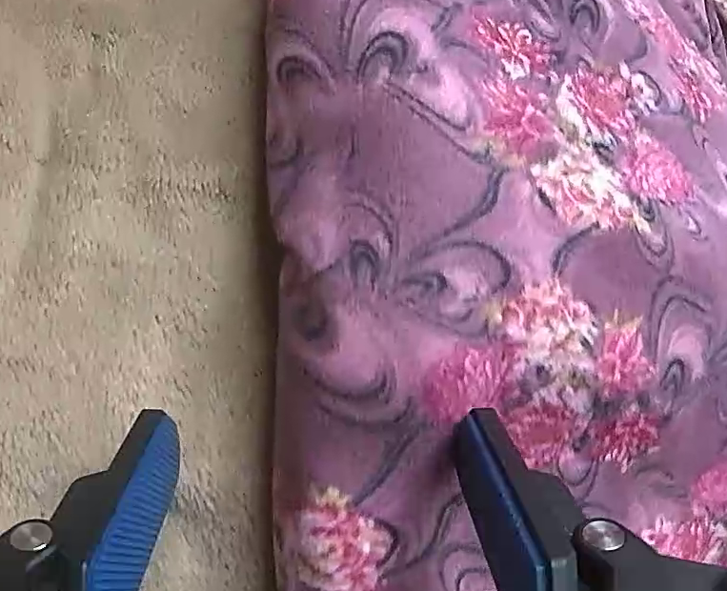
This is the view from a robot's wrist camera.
which is deeper the point at (162,45) or the point at (226,466)
Answer:
The point at (162,45) is further.
which is deeper the point at (189,72) or the point at (528,431)
Answer:
The point at (189,72) is further.
Depth reading at the point at (638,402)?
Answer:
Around 5.5 inches.
From where this photo was taken, how far away is the point at (532,41)?
Answer:
I'd say 5.8 inches.
